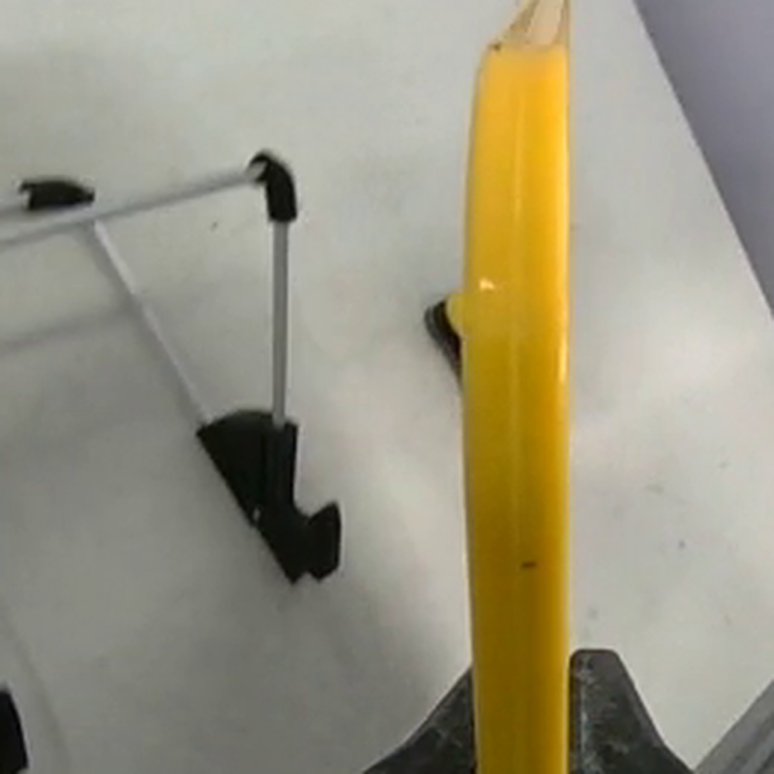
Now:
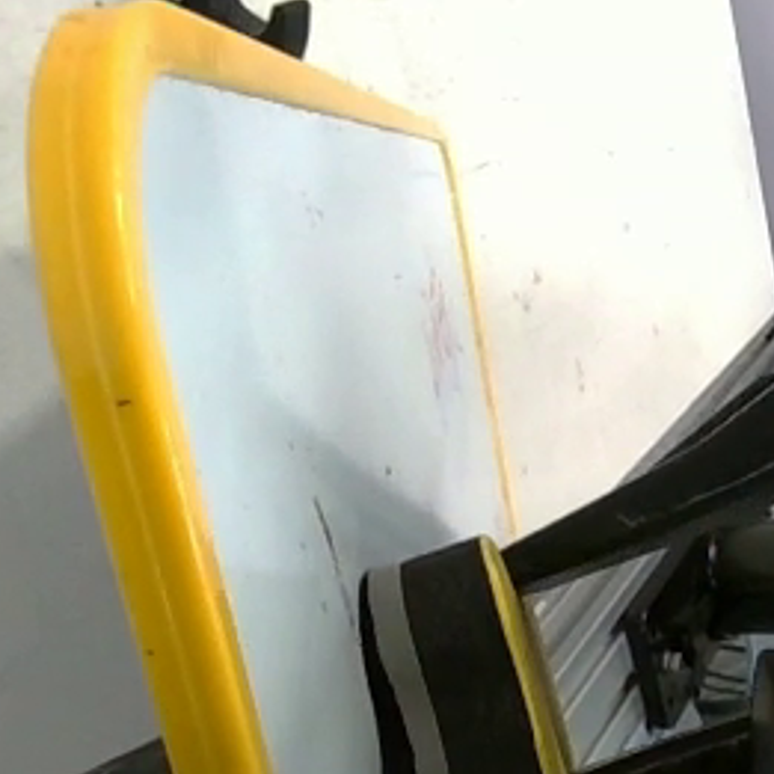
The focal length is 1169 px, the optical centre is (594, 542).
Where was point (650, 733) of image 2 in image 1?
out of view
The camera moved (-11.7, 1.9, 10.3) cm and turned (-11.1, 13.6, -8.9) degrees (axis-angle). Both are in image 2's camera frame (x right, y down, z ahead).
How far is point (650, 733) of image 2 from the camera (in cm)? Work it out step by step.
In image 1: out of view, so can't triangulate
Depth by eye ≈ 58.5 cm
